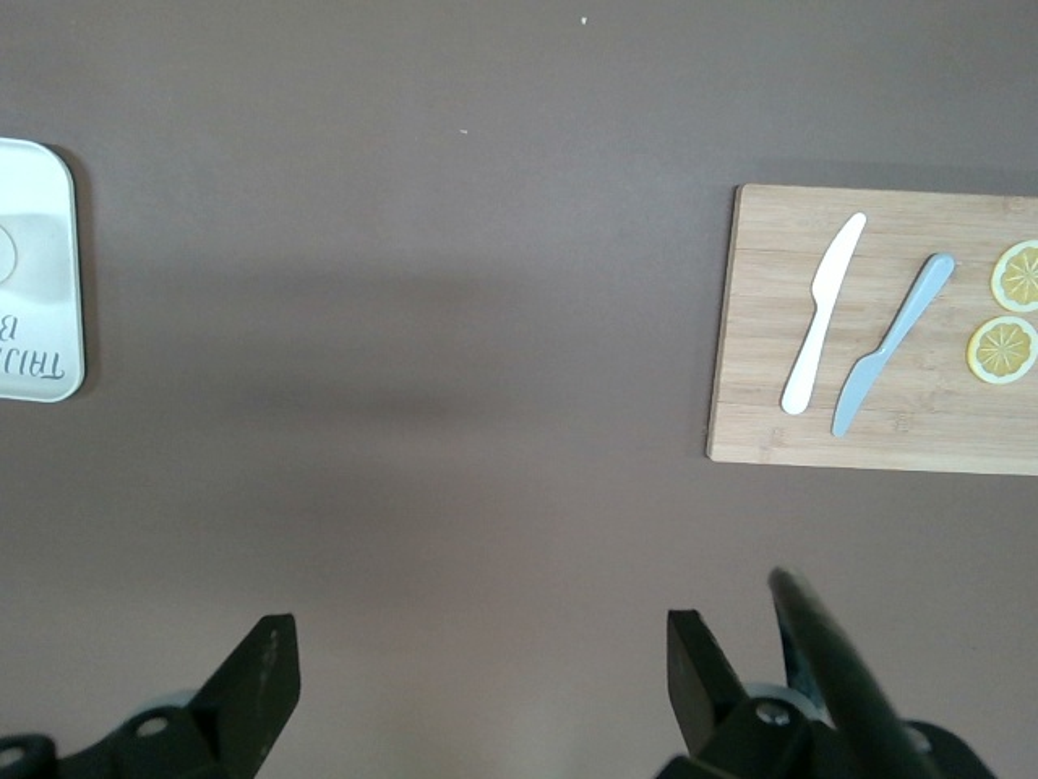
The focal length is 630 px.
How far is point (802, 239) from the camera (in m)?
0.516
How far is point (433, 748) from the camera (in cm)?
64.8
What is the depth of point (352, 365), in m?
0.557
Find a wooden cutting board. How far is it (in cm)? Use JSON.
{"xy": [928, 417], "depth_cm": 54.9}
